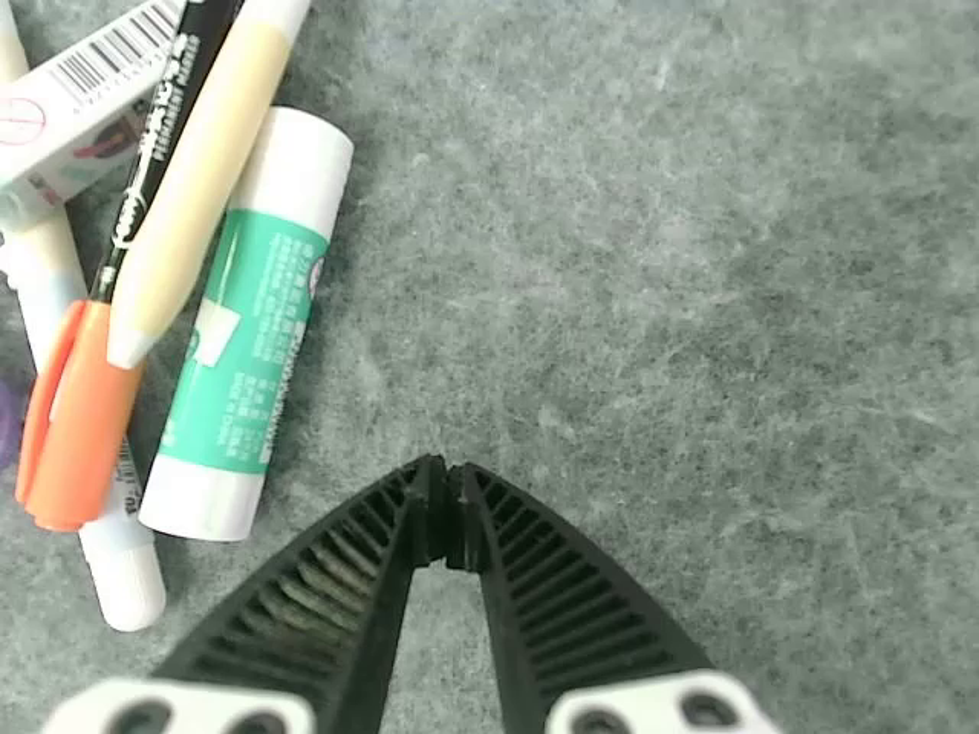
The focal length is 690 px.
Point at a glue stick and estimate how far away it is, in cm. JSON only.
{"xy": [245, 352], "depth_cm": 12.6}
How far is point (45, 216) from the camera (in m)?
0.14
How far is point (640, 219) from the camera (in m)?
0.14
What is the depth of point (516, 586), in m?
0.10
